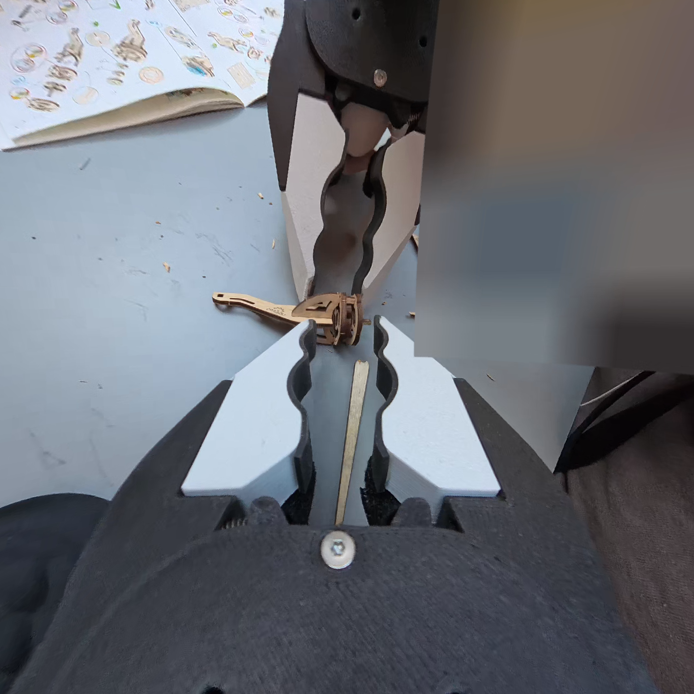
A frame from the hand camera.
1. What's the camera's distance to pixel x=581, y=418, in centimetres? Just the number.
20.5
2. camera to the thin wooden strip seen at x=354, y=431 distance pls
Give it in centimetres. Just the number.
16.1
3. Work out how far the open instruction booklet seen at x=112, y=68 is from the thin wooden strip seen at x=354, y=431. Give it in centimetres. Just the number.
27.9
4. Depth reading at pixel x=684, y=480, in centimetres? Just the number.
13.6
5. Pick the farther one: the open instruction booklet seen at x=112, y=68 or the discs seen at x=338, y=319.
open instruction booklet
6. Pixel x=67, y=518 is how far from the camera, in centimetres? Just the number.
11.0
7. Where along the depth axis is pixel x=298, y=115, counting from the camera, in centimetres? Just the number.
13.4
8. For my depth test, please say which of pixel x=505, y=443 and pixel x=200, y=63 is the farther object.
pixel x=200, y=63
